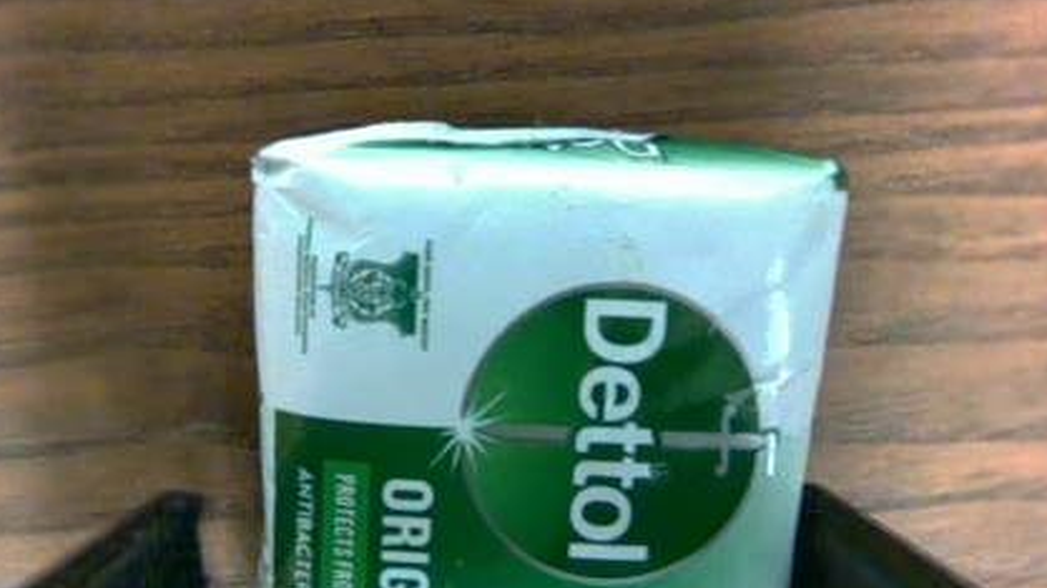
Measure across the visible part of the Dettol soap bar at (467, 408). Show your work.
Actual size ≈ 5.1 cm
Opposite edges: (262, 408), (812, 408)
Apparent size = 812 − 262 = 550 px
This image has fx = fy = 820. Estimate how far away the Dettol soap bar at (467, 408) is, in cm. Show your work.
Distance from the camera = focal length × actual size / apparent size = 820 × 5.1 / 550 = 7.6 cm
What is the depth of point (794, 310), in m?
0.073
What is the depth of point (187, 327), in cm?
10.0
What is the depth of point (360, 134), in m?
0.085
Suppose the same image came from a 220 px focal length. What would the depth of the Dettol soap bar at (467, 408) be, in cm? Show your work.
Distance from the camera = focal length × actual size / apparent size = 220 × 5.1 / 550 = 2.0 cm
